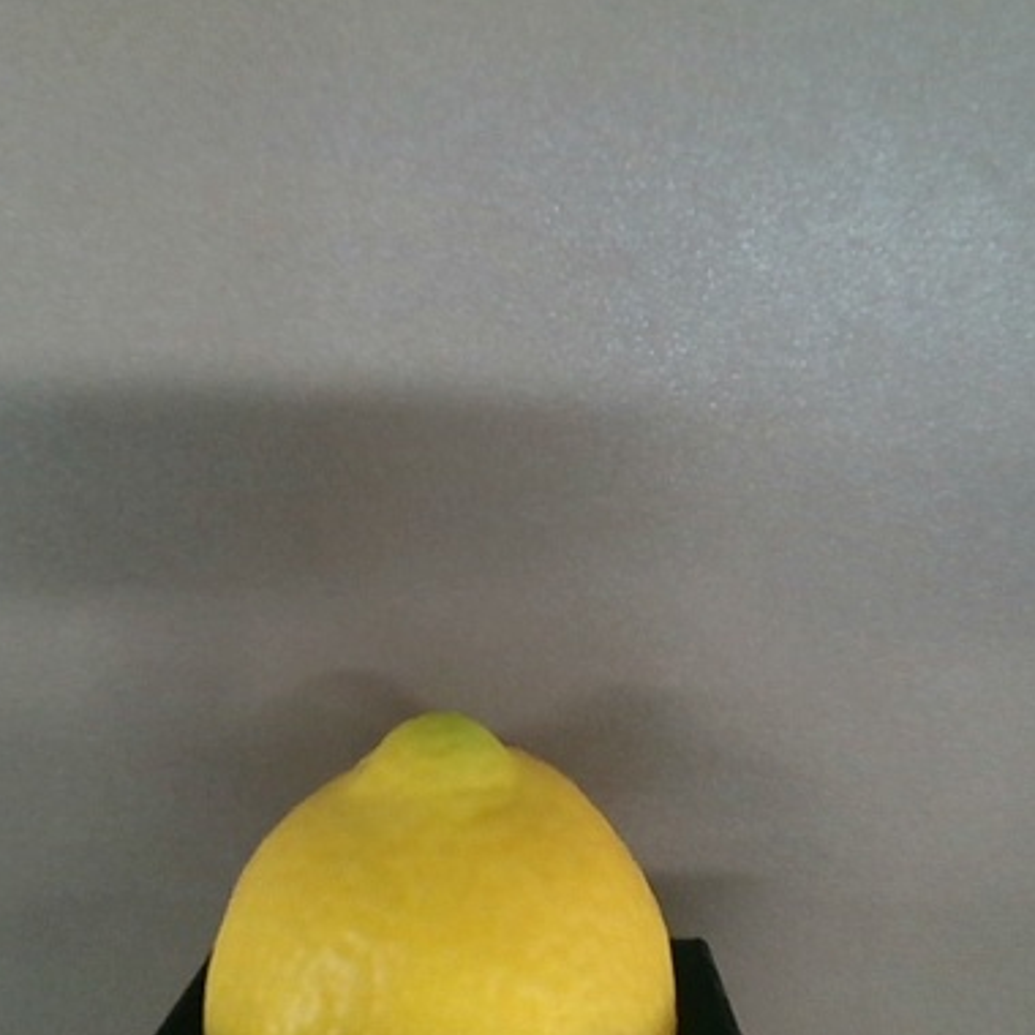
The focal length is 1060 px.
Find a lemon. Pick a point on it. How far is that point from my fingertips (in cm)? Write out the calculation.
Where the fingertips would meet: pixel (460, 987), depth ≈ 16.4 cm
Lemon: pixel (442, 1006), depth ≈ 12.1 cm
Ahead = object depth − fingertip depth = 12.1 − 16.4 = -4.3 cm
Right of the fingertips ≈ 0.1 cm
Down from the fingertips ≈ -1.3 cm
Total distance = √(ahead² + right² + down²) = √((-4.3)² + 0.1² + (-1.3)²) = 4.5 cm
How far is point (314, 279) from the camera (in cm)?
15.6
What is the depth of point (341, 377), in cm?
15.9
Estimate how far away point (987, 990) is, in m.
0.179
